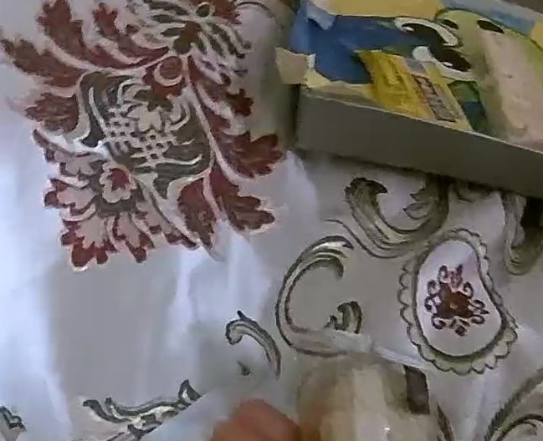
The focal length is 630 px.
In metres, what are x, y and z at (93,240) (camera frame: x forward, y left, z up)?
(0.258, 0.076, -0.007)

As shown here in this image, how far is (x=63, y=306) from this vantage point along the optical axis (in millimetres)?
236

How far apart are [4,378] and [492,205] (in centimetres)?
26.0

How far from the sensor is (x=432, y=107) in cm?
35.4

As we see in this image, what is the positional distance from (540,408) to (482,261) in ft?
0.280

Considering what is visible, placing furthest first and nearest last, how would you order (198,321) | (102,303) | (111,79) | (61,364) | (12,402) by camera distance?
(111,79), (198,321), (102,303), (61,364), (12,402)

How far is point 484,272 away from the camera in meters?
0.313

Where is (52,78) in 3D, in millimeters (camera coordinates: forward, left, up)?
(280, 102, 72)

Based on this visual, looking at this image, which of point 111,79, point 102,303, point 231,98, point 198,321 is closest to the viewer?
point 102,303

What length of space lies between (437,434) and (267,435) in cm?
7.3

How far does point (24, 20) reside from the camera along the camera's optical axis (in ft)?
0.954

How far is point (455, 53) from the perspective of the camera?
443 mm

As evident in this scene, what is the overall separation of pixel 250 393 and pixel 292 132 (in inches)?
6.15

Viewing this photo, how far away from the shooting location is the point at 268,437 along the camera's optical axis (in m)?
0.231

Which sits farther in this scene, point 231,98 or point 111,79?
point 231,98

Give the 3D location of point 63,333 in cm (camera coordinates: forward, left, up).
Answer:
(23.0, 8.1, -4.3)

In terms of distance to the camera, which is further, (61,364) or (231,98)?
(231,98)

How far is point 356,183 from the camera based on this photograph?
0.343 metres

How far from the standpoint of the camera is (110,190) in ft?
0.901

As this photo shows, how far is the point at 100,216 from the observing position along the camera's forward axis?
0.266 metres

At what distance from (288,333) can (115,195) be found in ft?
0.341

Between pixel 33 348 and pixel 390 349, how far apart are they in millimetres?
150

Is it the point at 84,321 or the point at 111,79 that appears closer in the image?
the point at 84,321
